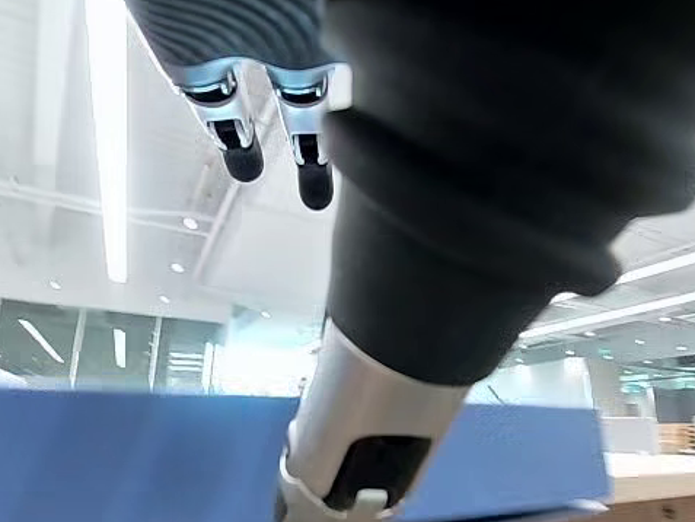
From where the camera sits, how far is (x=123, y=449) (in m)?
0.10

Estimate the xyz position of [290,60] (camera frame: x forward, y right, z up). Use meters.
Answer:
(0.092, -0.011, 0.038)

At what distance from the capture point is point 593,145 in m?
0.05

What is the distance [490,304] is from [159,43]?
0.244 ft

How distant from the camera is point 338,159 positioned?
62 millimetres

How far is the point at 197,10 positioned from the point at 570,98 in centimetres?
6.1

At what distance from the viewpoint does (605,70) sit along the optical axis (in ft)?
0.15

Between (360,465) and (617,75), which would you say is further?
(360,465)

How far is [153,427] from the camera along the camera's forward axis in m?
0.10

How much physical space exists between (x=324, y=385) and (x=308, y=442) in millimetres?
12

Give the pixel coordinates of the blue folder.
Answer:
[89, 478]

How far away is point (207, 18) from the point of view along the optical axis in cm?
8.1

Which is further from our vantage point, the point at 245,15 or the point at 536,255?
the point at 245,15

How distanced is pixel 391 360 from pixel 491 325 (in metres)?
0.01

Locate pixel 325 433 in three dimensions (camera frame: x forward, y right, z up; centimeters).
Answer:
(7.3, -0.4, -2.9)

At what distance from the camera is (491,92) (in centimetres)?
5.0

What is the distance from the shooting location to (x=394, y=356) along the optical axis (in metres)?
0.07

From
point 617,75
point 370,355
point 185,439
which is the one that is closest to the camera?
point 617,75
